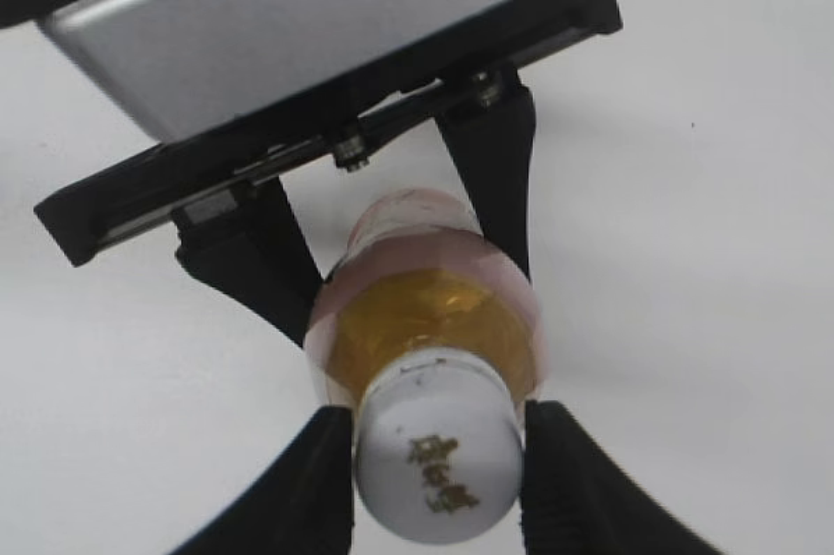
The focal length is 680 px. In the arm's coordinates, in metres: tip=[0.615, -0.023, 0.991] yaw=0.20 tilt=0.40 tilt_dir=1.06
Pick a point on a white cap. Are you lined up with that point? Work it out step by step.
White cap: pixel (440, 465)
Spot straight below the gripper: (443, 453)
Offset right in the image ≈ -0.003 m
Offset up in the image ≈ 0.001 m
Image right, in the arm's axes = (cos(yaw), sin(yaw)) = (cos(0.20), sin(0.20)) = (0.980, 0.199)
Image up, in the arm's axes = (-sin(yaw), cos(yaw)) = (-0.199, 0.980)
Move = offset right × image right + offset up × image up = -0.003 × (0.980, 0.199) + 0.001 × (-0.199, 0.980) = (-0.003, 0.000) m
New position = tip + move = (0.615, -0.023) + (-0.003, 0.000) = (0.612, -0.023) m
Length of the move = √((-0.003)² + 0.000²) = 0.003 m
Lined up (within 0.02 m)? 0.003 < 0.02, so yes
